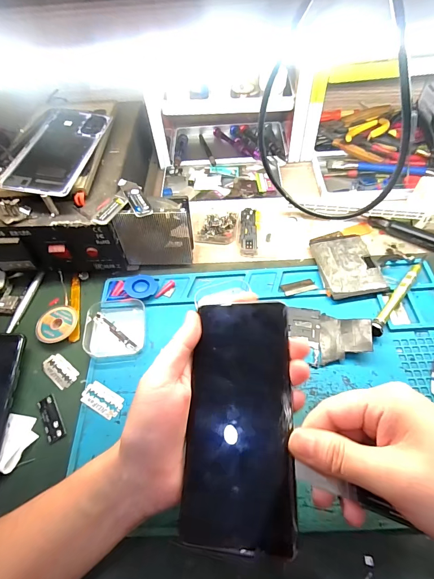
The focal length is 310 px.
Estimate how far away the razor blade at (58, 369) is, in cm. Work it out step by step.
Edges: (47, 358), (72, 384)
Actual size across the line of sight ≈ 3.7 cm
Size in the image = sqrt((72 - 47)^2 + (384 - 358)^2) = 36 px
Distance from the camera = focal length * actual size / size in the image = 310 * 3.7 / 36 = 31.9 cm
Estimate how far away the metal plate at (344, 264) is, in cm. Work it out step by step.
Edges: (336, 236), (359, 296)
Actual size across the line of sight ≈ 7.6 cm
Size in the image = sqrt((359 - 336)^2 + (296 - 236)^2) = 64 px
Distance from the camera = focal length * actual size / size in the image = 310 * 7.6 / 64 = 36.8 cm
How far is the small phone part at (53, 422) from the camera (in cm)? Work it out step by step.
Edges: (44, 397), (58, 440)
Actual size across the line of sight ≈ 4.3 cm
Size in the image = sqrt((58 - 44)^2 + (440 - 397)^2) = 45 px
Distance from the camera = focal length * actual size / size in the image = 310 * 4.3 / 45 = 29.6 cm
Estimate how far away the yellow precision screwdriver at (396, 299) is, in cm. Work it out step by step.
Edges: (419, 262), (373, 336)
Actual size across the line of sight ≈ 9.3 cm
Size in the image = sqrt((419 - 373)^2 + (336 - 262)^2) = 87 px
Distance from the camera = focal length * actual size / size in the image = 310 * 9.3 / 87 = 33.1 cm
